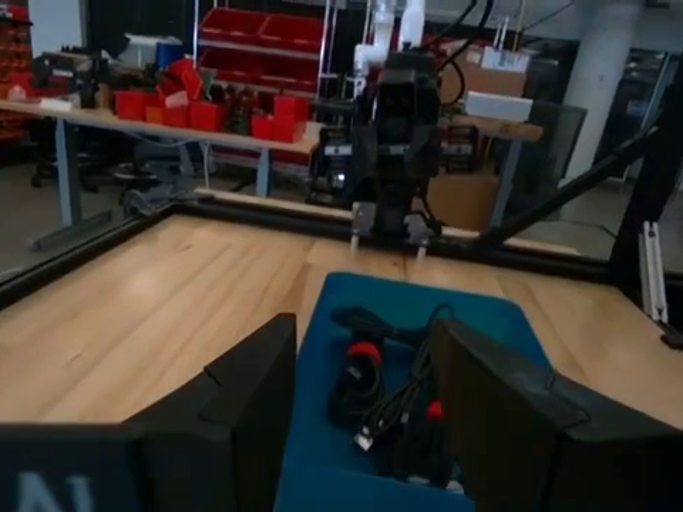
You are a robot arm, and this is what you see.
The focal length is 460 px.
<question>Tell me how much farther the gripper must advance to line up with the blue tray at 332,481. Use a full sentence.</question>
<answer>Moving straight along its axis, the tool tip reaches the level of the blue tray at 332,481 after 3.1 inches.</answer>
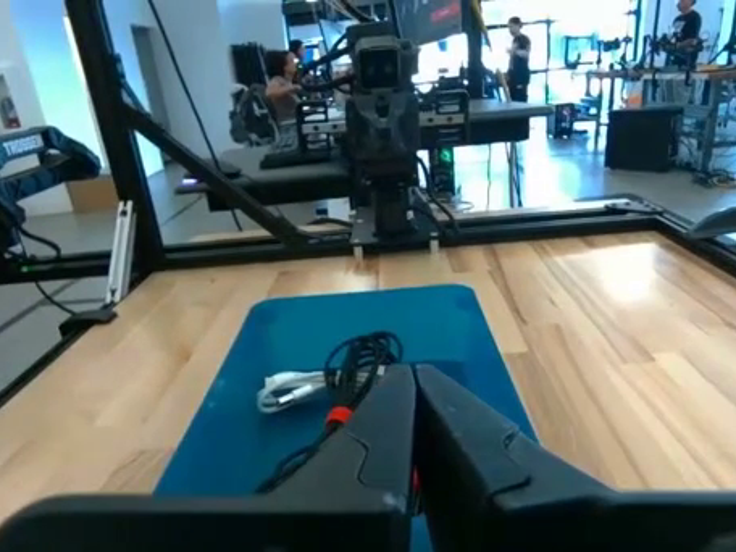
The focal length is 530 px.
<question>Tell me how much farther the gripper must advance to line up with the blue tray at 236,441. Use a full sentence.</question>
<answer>Moving straight along its axis, the tool tip reaches the level of the blue tray at 236,441 after 7.8 inches.</answer>
